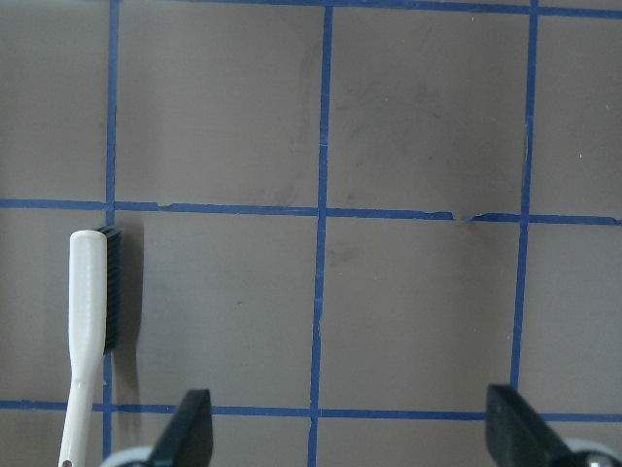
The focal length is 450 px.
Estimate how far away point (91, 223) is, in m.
0.517
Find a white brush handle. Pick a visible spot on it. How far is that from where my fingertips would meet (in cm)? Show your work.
Where the fingertips would meet: pixel (347, 399), depth ≈ 16.0 cm
White brush handle: pixel (87, 243), depth ≈ 46.3 cm
Forward = object depth − fingertip depth = 46.3 − 16.0 = 30.3 cm
Right of the fingertips ≈ -24.7 cm
Down from the fingertips ≈ -4.6 cm
Total distance = √(forward² + right² + down²) = √(30.3² + (-24.7)² + (-4.6)²) = 39.4 cm
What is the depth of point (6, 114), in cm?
50.6
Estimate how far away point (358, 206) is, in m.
0.518
